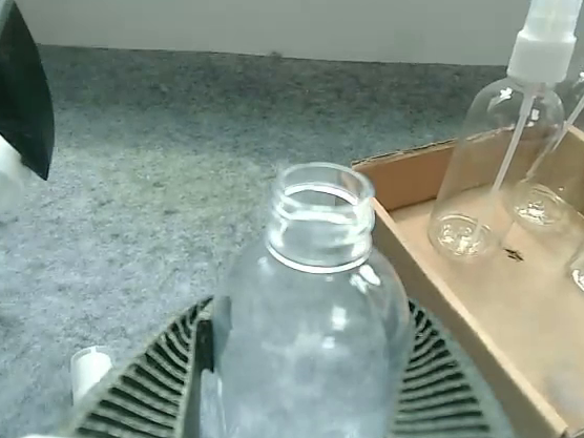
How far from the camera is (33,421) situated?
7.65 inches

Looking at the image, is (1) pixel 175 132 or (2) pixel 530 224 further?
(1) pixel 175 132

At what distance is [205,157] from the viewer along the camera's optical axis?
0.326m

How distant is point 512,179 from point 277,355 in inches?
6.91

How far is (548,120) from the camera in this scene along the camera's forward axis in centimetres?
20.9

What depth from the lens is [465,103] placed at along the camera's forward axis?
1.279 feet

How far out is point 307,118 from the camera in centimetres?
36.6

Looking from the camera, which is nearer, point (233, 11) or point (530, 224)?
point (530, 224)

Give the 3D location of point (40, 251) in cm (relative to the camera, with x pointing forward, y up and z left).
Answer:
(25.9, -1.8, 13.8)

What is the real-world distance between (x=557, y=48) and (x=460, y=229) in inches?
4.02

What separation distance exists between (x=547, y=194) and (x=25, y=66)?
29.4cm

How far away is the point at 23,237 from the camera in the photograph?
0.872 ft

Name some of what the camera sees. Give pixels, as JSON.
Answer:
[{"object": "clear bottle", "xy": [309, 299]}]

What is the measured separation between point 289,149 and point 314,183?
237 mm

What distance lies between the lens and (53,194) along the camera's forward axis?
29.3cm

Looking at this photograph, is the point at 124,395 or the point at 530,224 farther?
the point at 530,224

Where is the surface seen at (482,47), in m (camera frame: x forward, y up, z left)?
(0.427, 0.154, -0.171)

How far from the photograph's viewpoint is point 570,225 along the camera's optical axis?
29.0 cm
